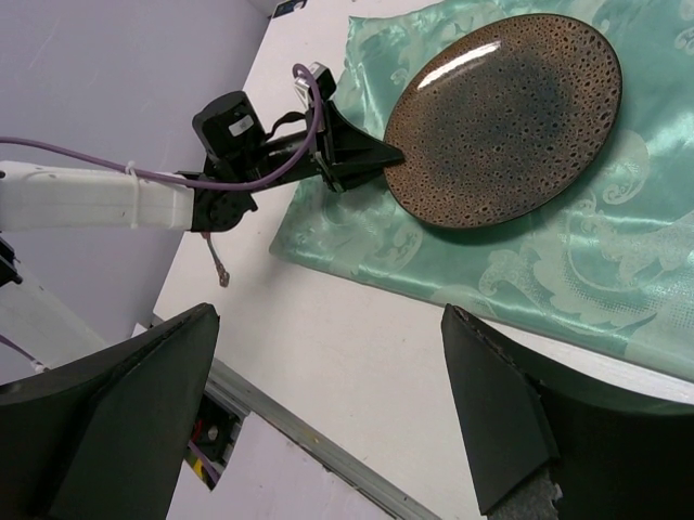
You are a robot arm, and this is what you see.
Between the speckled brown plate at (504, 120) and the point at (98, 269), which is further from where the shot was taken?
the point at (98, 269)
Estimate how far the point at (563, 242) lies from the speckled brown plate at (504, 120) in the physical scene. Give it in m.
roughly 0.152m
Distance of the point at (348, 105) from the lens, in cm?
roughly 62.9cm
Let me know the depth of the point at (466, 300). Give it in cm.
roughly 41.1cm
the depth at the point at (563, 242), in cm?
roughly 37.2cm
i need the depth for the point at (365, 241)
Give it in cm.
roughly 52.4cm
